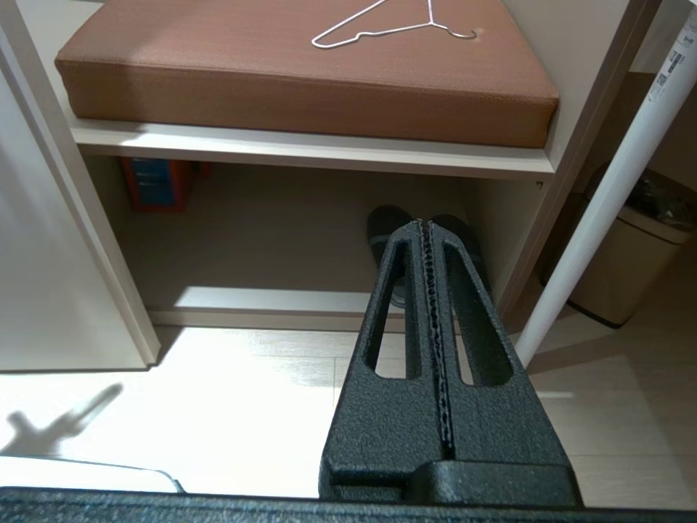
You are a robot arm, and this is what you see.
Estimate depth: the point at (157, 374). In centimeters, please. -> about 87.2 cm
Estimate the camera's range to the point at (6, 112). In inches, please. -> about 20.1 in
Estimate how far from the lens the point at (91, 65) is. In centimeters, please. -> about 61.8 cm
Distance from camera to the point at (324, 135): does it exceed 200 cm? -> nope
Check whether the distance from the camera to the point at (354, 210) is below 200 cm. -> yep
